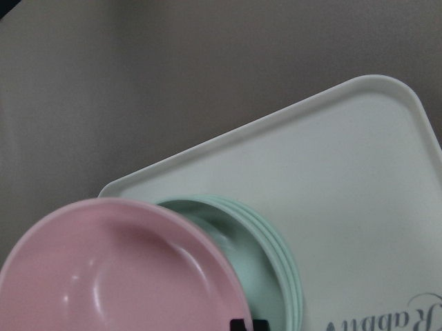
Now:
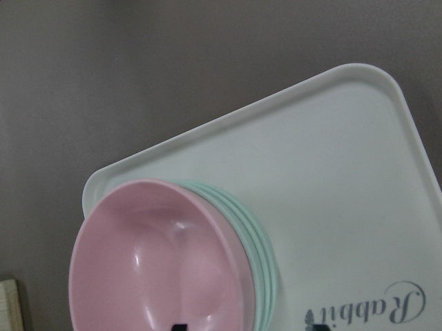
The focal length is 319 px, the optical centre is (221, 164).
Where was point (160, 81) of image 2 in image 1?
[173, 92]
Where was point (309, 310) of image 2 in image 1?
[330, 323]
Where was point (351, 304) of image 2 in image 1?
[373, 317]
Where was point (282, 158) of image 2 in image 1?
[300, 170]
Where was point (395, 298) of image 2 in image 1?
[418, 311]
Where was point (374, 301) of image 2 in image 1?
[397, 314]
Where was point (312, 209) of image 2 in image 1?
[331, 221]
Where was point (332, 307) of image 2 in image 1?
[354, 319]
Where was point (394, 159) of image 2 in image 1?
[414, 170]
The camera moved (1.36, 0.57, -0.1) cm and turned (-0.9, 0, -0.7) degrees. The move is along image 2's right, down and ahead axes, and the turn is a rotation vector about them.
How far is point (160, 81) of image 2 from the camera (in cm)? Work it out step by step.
Same point in image 1: (173, 92)
Lens distortion: small
Corrected for the turn = (173, 92) rotated by (0.9, 0, 0.7) degrees = (174, 86)
Shift in x = 174 − 160 = 14 px
Pixels from centre = 174 − 221 = -47 px
Depth = (focal length × move right − pixels from centre × move ahead) ÷ shift = (319 × 1.36 − (-47) × (-0.1)) ÷ 14 = (433.84 − 4.7) ÷ 14 = 429.14 ÷ 14 = 30.7 cm
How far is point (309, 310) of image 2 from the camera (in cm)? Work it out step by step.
Same point in image 1: (330, 323)
Lens distortion: small
Corrected for the turn = (330, 323) rotated by (0.9, 0, 0.7) degrees = (327, 318)
Shift in x = 327 − 309 = 18 px
Pixels from centre = 327 − 221 = 106 px
Depth = (focal length × move right − pixels from centre × move ahead) ÷ shift = (319 × 1.36 − 106 × (-0.1)) ÷ 18 = (433.84 − (-10.6)) ÷ 18 = 444.44 ÷ 18 = 24.7 cm
